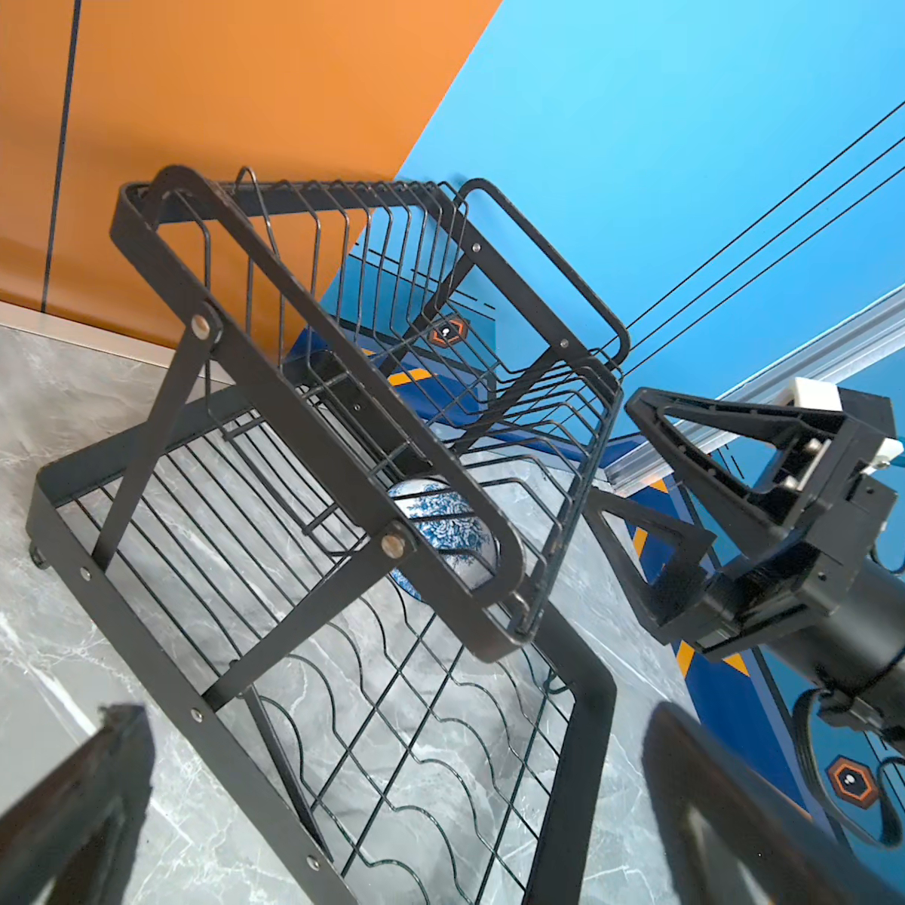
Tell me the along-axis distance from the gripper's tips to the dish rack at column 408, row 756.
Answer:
Approximately 19.0 cm.
